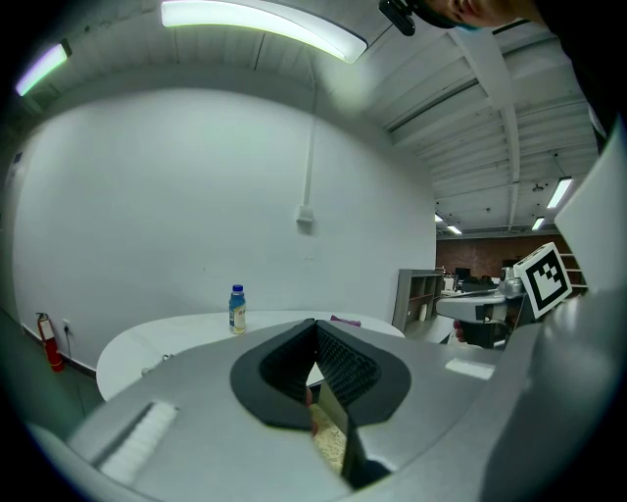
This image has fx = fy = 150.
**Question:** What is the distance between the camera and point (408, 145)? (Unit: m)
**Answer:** about 1.540 m

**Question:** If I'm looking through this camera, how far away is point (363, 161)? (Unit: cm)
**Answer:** about 119.3 cm

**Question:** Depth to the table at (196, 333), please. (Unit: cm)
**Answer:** about 48.0 cm

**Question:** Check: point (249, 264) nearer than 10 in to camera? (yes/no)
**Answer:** no

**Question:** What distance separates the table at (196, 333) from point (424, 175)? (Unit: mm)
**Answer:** about 2876 mm

